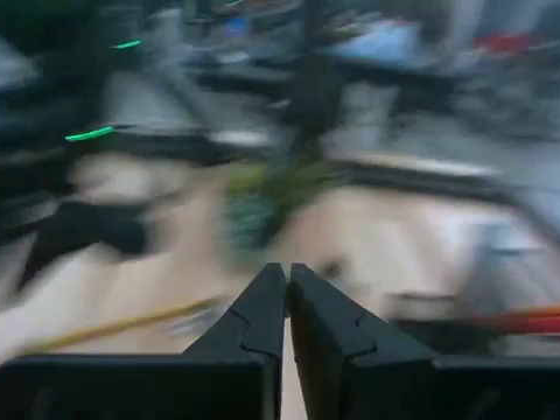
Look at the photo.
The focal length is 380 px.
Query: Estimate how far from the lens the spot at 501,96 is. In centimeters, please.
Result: 389.3 centimeters
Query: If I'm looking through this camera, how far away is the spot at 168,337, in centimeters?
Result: 31.6 centimeters
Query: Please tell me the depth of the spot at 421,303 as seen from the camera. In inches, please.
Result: 16.3 inches
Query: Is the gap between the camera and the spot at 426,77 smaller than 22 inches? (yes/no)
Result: no
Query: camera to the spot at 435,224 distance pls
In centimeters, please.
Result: 58.1 centimeters
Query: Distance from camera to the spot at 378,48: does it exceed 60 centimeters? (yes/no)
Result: yes
